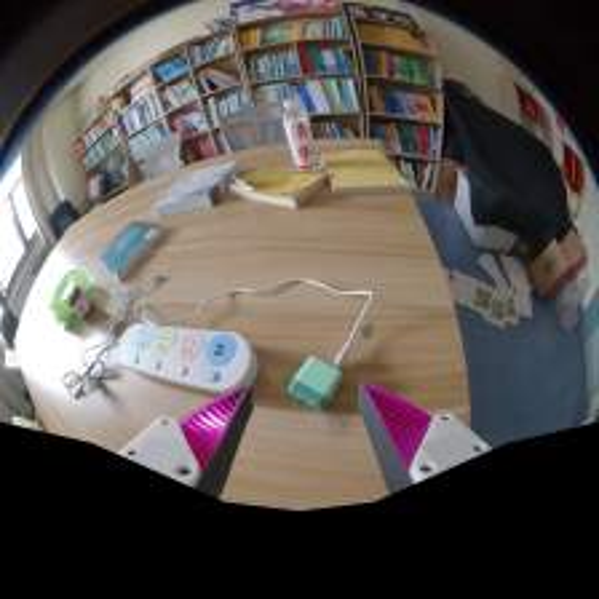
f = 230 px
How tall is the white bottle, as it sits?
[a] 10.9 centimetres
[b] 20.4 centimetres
b
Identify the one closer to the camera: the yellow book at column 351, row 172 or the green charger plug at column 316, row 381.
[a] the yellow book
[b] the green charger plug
b
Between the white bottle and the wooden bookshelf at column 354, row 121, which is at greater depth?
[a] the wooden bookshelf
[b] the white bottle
a
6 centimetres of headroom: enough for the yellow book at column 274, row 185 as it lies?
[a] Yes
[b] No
a
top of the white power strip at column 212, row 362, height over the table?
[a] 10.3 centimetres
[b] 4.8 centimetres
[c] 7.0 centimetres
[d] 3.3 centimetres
d
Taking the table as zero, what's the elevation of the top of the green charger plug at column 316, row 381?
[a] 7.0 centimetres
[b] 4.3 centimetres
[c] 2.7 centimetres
c
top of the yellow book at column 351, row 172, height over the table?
1.8 centimetres
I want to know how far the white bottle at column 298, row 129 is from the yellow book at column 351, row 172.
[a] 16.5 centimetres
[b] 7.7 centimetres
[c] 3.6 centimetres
a
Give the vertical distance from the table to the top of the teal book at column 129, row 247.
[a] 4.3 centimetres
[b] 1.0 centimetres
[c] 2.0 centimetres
c
